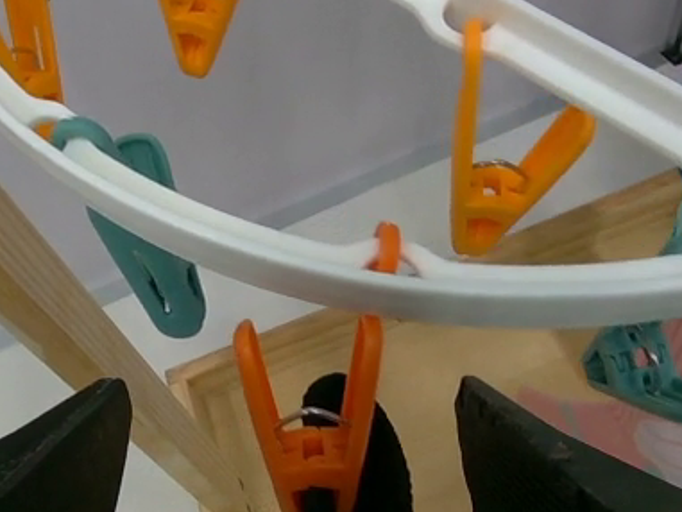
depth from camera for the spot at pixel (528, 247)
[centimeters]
60 centimeters
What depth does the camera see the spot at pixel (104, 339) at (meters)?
0.31 meters
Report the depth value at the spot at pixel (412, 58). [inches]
25 inches
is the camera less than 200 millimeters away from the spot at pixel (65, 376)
no
